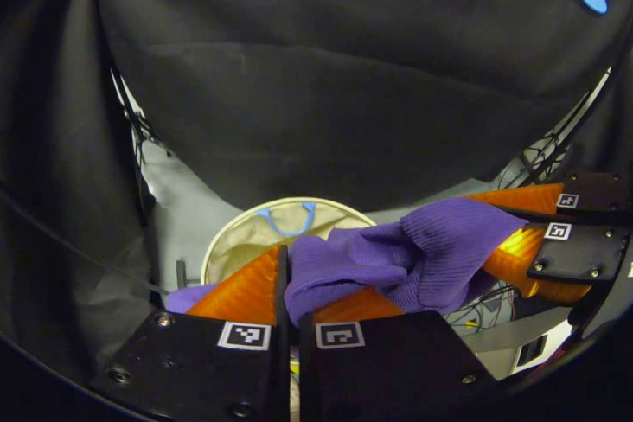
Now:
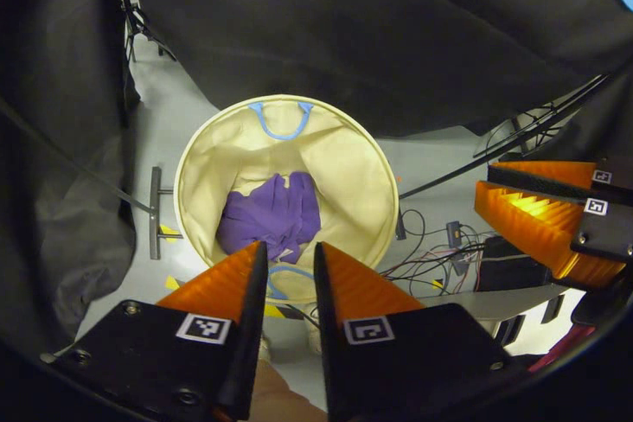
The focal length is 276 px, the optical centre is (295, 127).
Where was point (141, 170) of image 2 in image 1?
[165, 264]
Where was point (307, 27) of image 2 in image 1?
[301, 123]
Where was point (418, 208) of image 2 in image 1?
hidden
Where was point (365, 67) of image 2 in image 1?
[362, 150]
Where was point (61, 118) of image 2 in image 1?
[85, 223]
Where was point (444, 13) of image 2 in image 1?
[425, 85]
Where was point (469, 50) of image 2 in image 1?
[457, 112]
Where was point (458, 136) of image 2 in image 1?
[469, 188]
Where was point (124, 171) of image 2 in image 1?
[150, 266]
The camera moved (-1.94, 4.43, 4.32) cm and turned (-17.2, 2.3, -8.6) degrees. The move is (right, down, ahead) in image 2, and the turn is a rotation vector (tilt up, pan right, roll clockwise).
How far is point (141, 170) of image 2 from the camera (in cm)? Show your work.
In image 1: (165, 264)
Lens distortion: too large to triangulate
Estimated depth ≈ 66.3 cm
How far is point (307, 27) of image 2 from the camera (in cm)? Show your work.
In image 1: (301, 123)
Lens distortion: too large to triangulate
Estimated depth ≈ 51.1 cm
